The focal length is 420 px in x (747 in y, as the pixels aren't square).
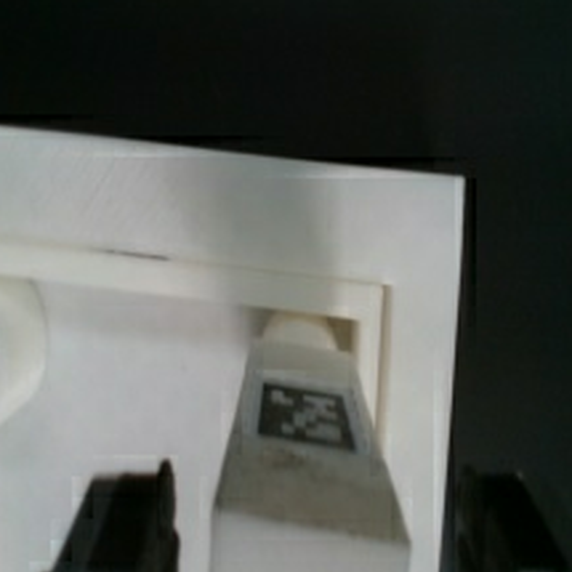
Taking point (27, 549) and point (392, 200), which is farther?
point (27, 549)

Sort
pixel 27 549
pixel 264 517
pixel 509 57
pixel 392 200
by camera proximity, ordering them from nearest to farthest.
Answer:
pixel 264 517 < pixel 392 200 < pixel 509 57 < pixel 27 549

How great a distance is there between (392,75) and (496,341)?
6.9 cm

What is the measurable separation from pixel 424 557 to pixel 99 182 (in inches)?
4.91

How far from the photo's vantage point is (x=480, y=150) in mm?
154

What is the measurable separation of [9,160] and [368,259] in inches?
4.49

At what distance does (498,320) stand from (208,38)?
0.123 metres

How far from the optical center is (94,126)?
0.159 meters

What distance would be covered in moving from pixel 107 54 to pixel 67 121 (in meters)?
0.021

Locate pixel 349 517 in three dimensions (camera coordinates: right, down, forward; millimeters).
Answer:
(11, 22, 71)

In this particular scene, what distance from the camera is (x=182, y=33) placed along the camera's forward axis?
15.4cm

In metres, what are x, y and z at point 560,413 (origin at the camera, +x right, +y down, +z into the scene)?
(0.105, 0.028, 0.161)

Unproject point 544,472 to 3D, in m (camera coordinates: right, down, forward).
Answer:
(0.100, 0.041, 0.164)

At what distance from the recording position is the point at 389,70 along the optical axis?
152mm

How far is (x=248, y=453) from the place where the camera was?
81mm

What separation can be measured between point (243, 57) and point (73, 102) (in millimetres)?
65

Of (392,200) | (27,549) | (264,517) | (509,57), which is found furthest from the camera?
(27,549)

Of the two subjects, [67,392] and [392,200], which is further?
[67,392]

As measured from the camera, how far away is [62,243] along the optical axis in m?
0.135

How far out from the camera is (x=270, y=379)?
0.337 ft

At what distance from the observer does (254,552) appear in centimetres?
6.8

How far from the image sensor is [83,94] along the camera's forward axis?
0.158 meters

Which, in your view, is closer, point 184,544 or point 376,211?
point 376,211
